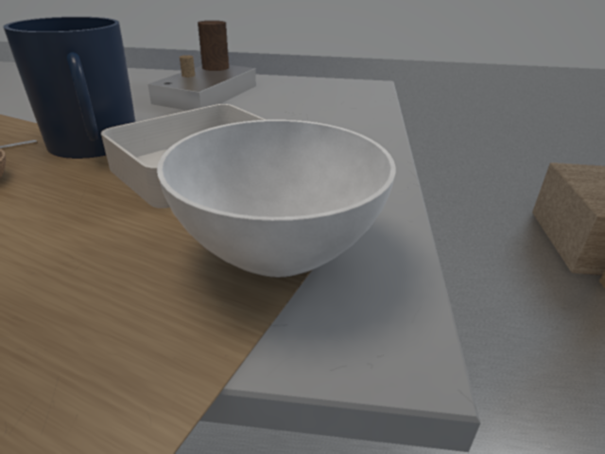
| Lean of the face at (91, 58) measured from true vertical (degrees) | 1 degree |
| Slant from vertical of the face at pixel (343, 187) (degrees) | 32 degrees |
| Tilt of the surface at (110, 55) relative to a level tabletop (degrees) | 89 degrees |
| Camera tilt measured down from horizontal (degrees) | 33 degrees |
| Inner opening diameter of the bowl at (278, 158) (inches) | 5.5 inches |
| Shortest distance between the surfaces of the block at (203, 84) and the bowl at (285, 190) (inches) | 9.9 inches |
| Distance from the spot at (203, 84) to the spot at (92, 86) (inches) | 7.7 inches |
